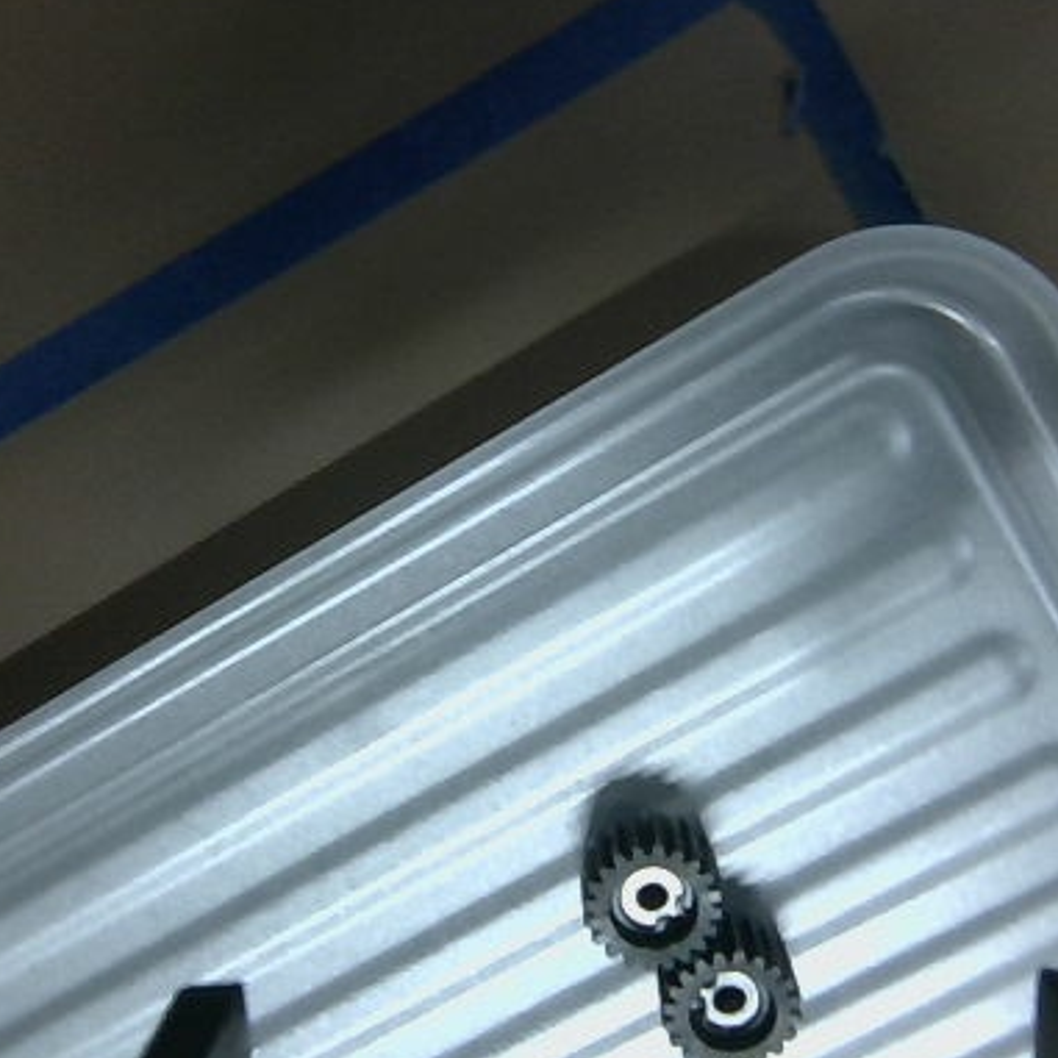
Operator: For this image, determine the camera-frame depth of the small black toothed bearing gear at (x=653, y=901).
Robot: approximately 20.0 cm
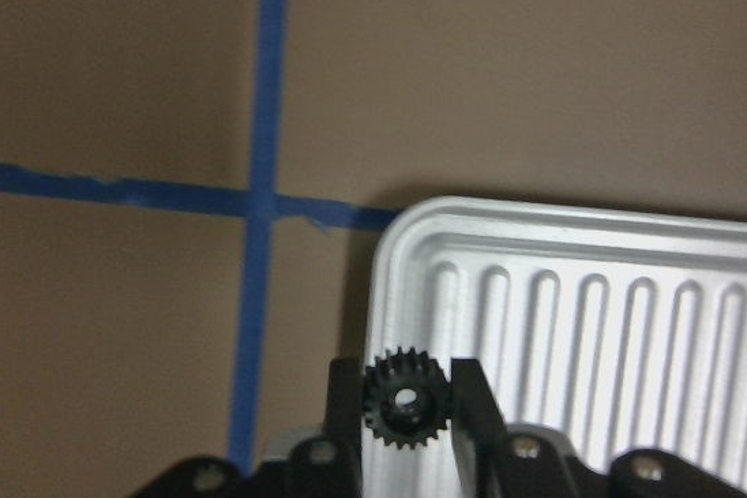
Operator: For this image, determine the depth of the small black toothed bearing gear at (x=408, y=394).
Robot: approximately 14.3 cm
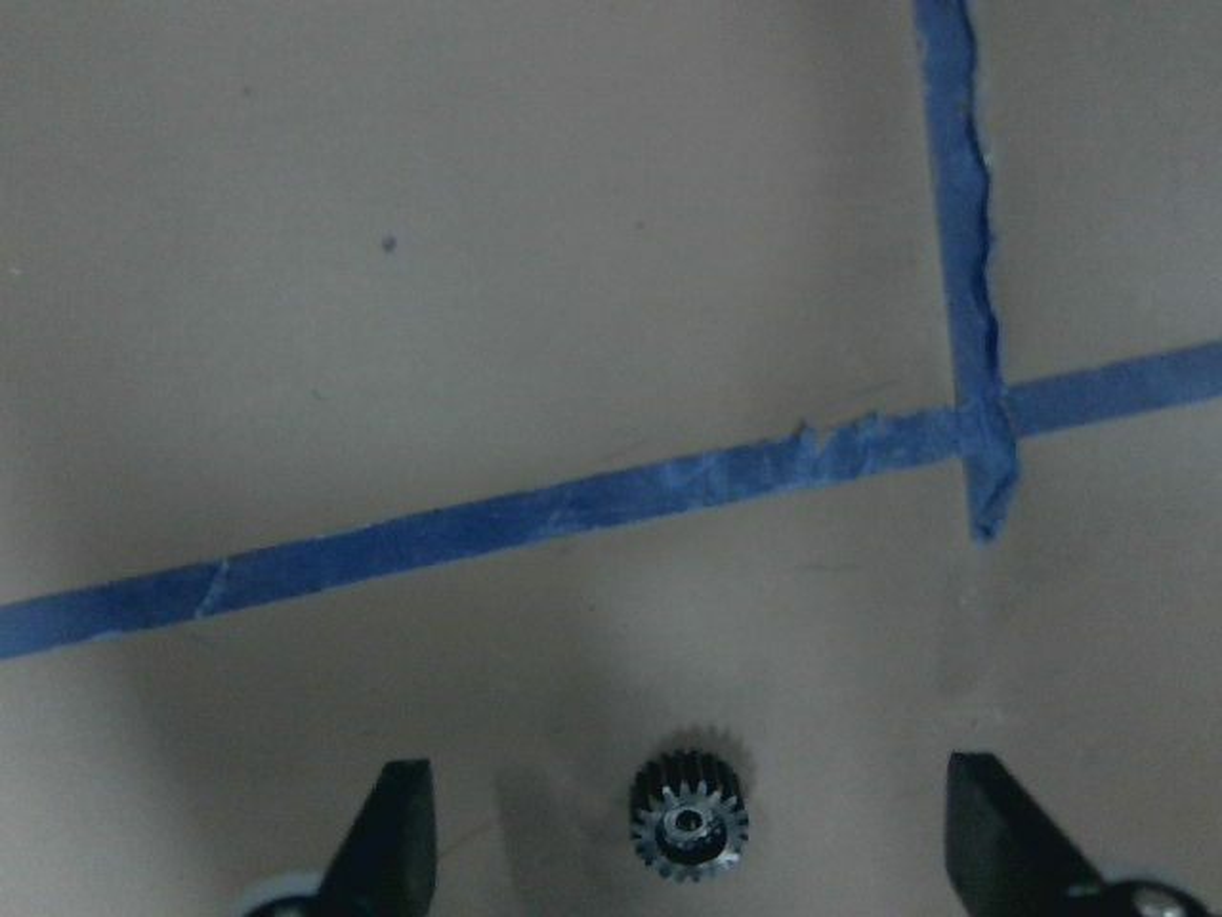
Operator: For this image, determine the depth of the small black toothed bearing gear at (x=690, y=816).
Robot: approximately 16.8 cm
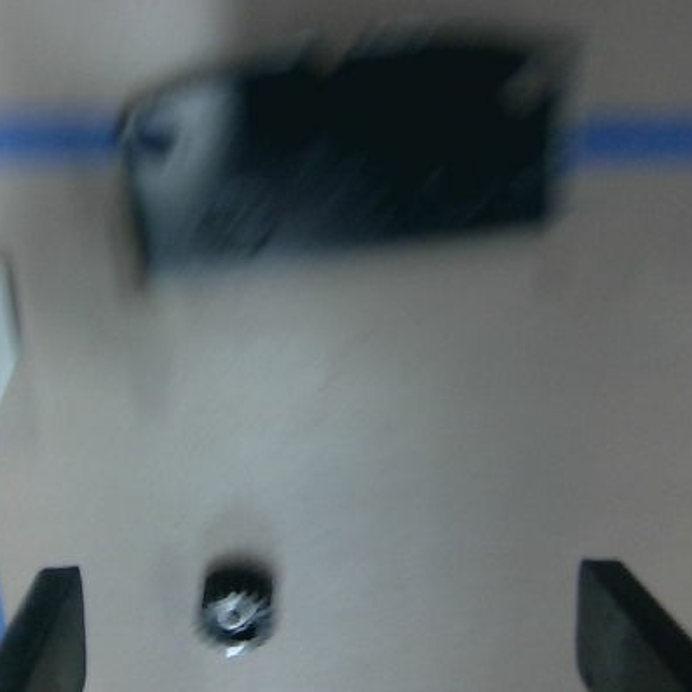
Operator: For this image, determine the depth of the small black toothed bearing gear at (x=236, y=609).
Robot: approximately 26.6 cm
